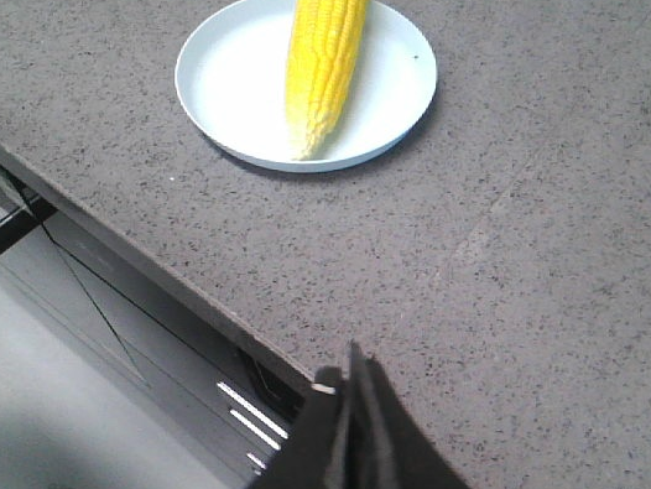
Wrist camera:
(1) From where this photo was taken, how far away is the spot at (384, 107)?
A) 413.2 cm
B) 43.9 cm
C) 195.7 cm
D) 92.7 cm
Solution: B) 43.9 cm
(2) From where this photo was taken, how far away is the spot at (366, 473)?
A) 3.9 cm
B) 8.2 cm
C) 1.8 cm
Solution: B) 8.2 cm
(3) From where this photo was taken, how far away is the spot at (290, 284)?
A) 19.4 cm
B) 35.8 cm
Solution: B) 35.8 cm
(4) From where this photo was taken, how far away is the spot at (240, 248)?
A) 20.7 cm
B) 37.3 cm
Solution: B) 37.3 cm
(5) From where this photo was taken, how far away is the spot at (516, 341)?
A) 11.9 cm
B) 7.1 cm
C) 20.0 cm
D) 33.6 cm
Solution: D) 33.6 cm
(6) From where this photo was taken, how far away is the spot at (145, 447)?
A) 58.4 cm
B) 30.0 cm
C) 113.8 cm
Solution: C) 113.8 cm
